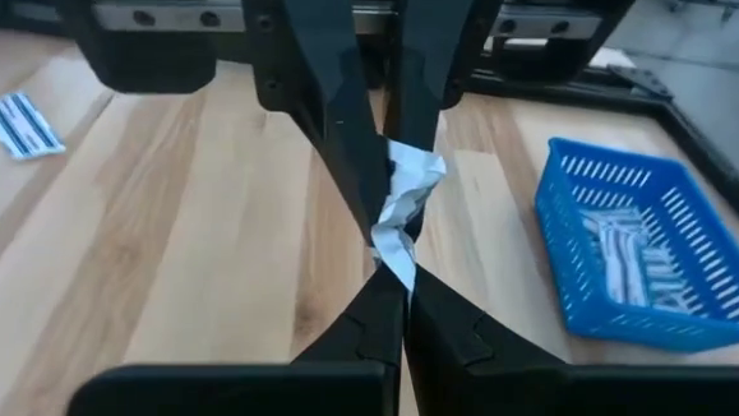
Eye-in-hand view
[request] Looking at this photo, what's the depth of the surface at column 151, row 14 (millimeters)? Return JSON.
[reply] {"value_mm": 125}
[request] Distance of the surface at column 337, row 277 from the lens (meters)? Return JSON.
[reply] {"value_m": 0.273}
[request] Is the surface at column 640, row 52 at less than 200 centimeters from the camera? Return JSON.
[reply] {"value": false}
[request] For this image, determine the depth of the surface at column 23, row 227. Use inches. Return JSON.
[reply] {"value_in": 10.1}
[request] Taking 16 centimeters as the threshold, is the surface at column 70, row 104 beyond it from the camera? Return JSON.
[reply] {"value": true}
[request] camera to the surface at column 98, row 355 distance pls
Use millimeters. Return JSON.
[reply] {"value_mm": 215}
